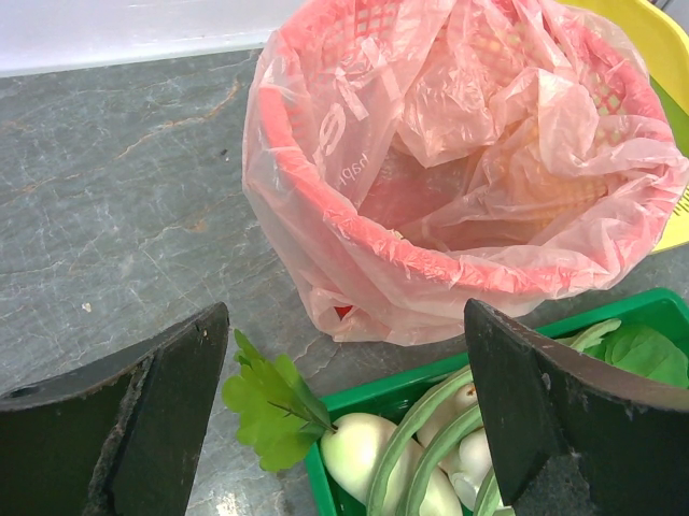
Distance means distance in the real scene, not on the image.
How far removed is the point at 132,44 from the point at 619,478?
655 millimetres

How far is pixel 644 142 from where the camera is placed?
0.241 meters

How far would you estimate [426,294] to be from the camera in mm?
199

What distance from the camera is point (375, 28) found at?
12.11 inches

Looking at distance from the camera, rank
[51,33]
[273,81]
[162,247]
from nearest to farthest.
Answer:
[273,81] → [162,247] → [51,33]

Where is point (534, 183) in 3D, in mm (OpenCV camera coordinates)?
(129, -53, 295)

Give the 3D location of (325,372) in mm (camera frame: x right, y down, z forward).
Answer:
(-23, 103, 382)

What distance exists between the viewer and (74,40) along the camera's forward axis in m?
0.518

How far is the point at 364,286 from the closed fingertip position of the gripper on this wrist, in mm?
69

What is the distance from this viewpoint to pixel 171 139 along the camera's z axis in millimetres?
483

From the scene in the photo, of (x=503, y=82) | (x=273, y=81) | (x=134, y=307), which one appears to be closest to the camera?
(x=273, y=81)

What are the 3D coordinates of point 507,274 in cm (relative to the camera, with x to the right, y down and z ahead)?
(7.1, 0.7, 19.2)

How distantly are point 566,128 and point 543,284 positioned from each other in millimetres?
141

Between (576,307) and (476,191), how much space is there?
0.628 ft

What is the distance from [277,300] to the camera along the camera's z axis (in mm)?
408

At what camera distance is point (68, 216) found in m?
0.423

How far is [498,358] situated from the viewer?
0.370ft

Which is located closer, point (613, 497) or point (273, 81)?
point (613, 497)

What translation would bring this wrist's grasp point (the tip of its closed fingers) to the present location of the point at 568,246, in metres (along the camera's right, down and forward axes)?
(0.112, -0.026, 0.061)

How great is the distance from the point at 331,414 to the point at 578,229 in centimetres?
20.6

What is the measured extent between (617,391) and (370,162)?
1.048 ft

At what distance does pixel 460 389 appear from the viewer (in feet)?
0.986

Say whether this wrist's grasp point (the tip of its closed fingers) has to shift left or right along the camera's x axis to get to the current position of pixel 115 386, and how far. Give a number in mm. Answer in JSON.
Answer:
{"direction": "left", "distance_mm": 43}

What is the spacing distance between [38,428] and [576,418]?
8.6 centimetres

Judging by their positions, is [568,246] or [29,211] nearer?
[568,246]

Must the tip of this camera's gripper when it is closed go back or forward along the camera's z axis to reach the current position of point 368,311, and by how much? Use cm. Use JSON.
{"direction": "forward", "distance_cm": 8.7}

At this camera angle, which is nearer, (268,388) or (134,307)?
(268,388)
